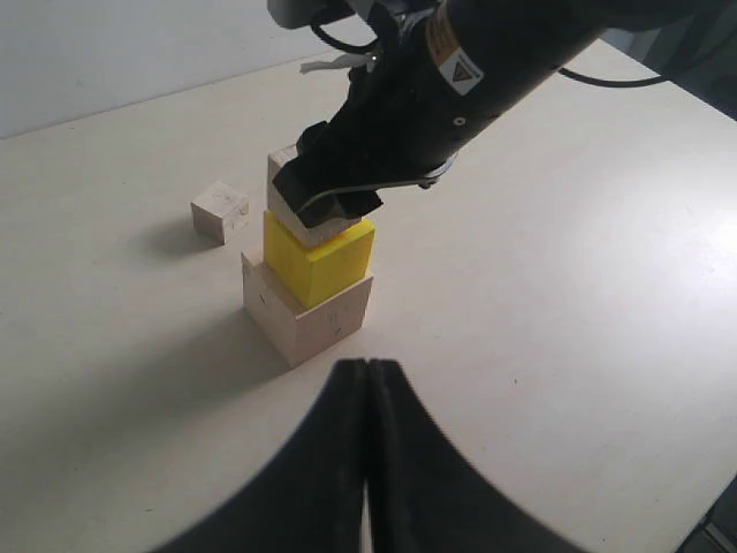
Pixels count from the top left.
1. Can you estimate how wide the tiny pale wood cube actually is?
4.9 centimetres
